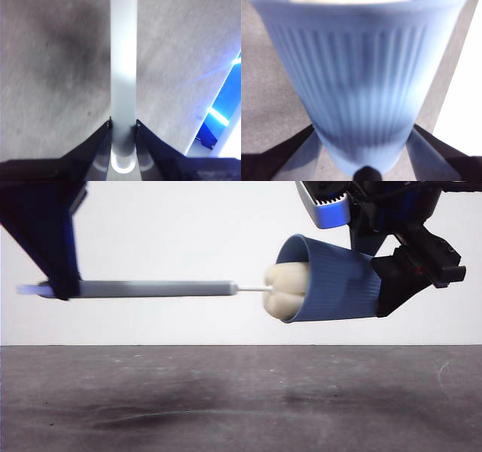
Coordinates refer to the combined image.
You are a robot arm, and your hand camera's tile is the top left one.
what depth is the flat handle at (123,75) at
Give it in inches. About 4.4 inches.
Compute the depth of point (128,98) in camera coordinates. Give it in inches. Depth: 4.4 inches.
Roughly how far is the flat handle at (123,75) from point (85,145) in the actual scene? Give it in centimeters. Estimated: 4.8 centimeters.
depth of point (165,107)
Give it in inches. It's 9.5 inches away.
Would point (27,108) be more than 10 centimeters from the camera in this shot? Yes.
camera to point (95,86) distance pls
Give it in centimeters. Its depth is about 25.3 centimeters.
